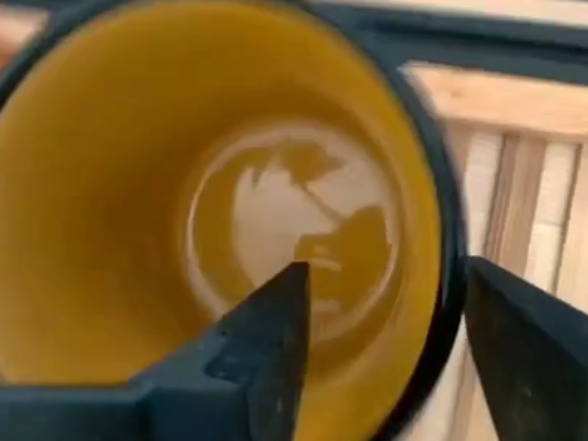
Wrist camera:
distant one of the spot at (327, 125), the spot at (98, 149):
The spot at (327, 125)
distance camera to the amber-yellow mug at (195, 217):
6.8 inches
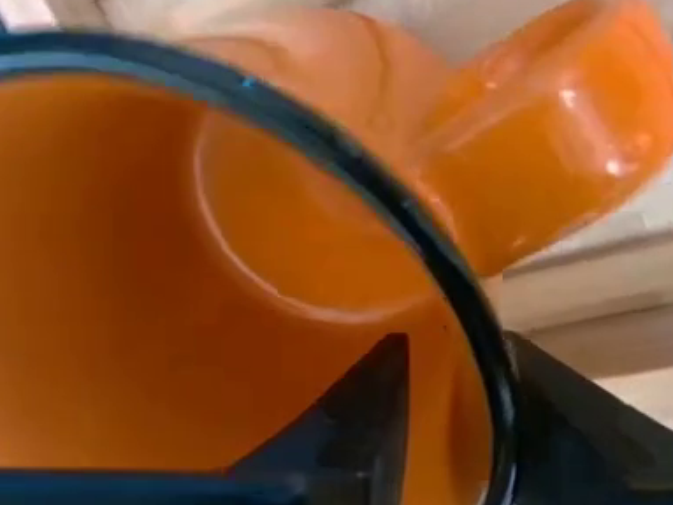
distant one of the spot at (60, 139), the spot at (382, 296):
The spot at (382, 296)
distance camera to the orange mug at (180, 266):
5.2 inches
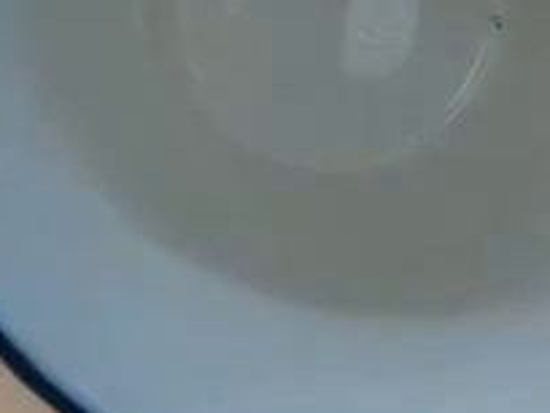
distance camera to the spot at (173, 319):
3.3 inches
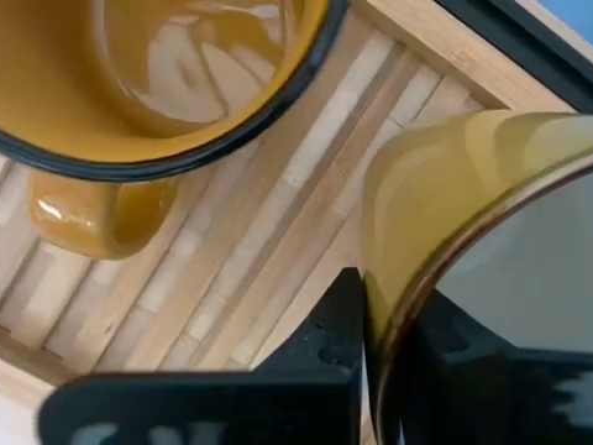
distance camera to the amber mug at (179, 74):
7.1 inches
